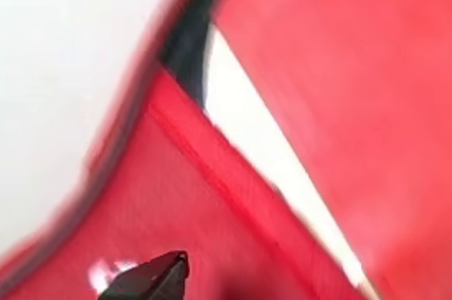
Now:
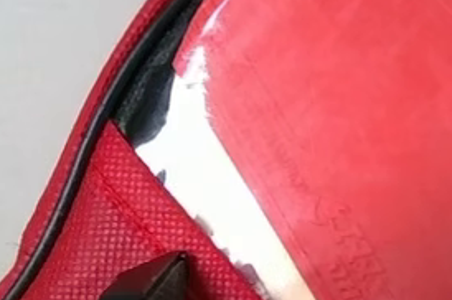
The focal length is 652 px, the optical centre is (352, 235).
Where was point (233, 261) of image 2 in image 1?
[265, 179]
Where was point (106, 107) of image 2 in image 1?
[156, 55]
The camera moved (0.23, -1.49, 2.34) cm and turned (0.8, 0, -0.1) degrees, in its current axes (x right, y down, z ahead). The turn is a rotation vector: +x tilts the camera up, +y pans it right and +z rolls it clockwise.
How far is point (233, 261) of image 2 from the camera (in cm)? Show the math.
Match in image 1: (265, 179)
Lens distortion: small
Without the rotation = (265, 179) rotated by (-0.8, 0, 0.1) degrees = (265, 188)
Disparity in y = 188 − 261 = -73 px
Pixels from centre = 188 − 235 = -47 px
Depth = (focal length × move down − pixels from centre × move ahead) ÷ disparity = (652 × (-1.49) − (-47) × 2.34) ÷ (-73) = (-971.48 − (-109.98)) ÷ (-73) = -861.5 ÷ (-73) = 11.8 cm
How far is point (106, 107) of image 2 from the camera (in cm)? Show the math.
Match in image 1: (156, 55)
Lens distortion: small
Without the rotation = (156, 55) rotated by (-0.8, 0, 0.1) degrees = (157, 64)
Disparity in x = 157 − 106 = 51 px
Pixels from centre = 157 − 352 = -195 px
Depth = (focal length × move right − pixels from centre × move ahead) ÷ disparity = (652 × 0.23 − (-195) × 2.34) ÷ 51 = (149.96 − (-456.3)) ÷ 51 = 606.26 ÷ 51 = 11.9 cm
